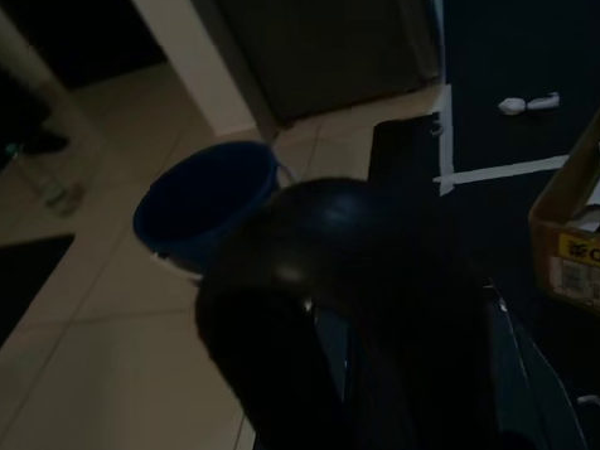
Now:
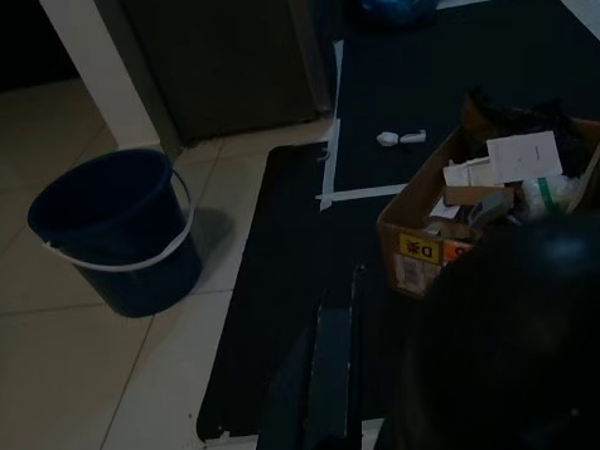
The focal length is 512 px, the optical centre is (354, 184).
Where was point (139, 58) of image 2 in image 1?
[229, 37]
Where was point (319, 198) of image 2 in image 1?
[438, 181]
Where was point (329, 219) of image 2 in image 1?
[453, 205]
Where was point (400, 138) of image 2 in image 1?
[527, 104]
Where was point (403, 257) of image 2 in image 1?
[563, 260]
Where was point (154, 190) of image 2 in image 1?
[260, 190]
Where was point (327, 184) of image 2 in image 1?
[445, 164]
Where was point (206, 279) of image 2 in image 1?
hidden
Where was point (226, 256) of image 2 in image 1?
hidden
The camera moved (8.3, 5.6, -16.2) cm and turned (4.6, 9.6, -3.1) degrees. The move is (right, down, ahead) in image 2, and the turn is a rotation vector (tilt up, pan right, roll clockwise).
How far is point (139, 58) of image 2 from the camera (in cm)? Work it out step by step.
Same point in image 1: (229, 37)
Lens distortion: small
With the camera's turn undone = (229, 37) rotated by (-4.6, -9.6, 3.1) degrees = (145, 65)
Disparity in y = 65 − 58 = 7 px, too small to triangulate
Depth ≈ 148.4 cm
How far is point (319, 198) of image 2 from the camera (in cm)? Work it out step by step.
Same point in image 1: (438, 181)
Lens distortion: small
With the camera's turn undone = (438, 181) rotated by (-4.6, -9.6, 3.1) degrees = (351, 224)
Disparity in x = 351 − 319 = 32 px
Pixels from centre = 351 − 354 = -3 px
Depth = (focal length × move right − pixels from centre × move ahead) ÷ disparity = (512 × 8.3 − (-3) × (-16.2)) ÷ 32 = (4249.6 − 48.6) ÷ 32 = 4201 ÷ 32 = 131.3 cm
